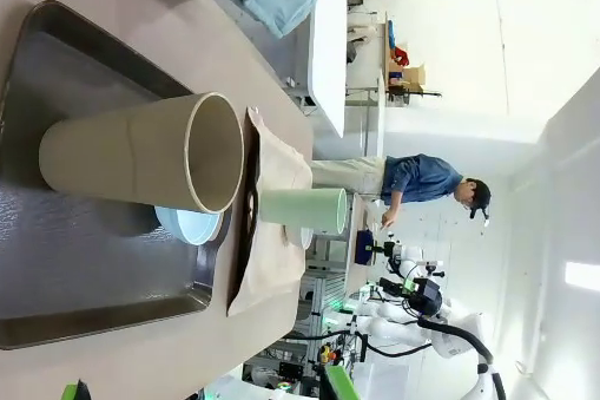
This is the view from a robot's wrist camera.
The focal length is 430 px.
Input: In the real world, how wide is the tan-brown cup, in cm? No need to be exact. Just the number.
Output: 7
